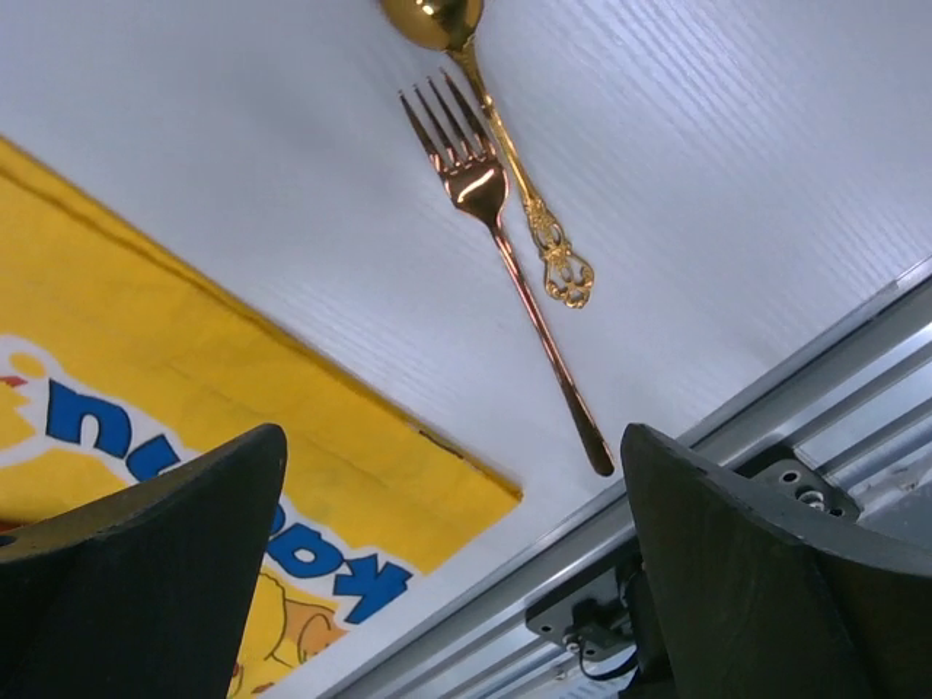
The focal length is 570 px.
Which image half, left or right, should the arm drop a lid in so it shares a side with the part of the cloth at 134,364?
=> left
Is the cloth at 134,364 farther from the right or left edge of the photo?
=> right
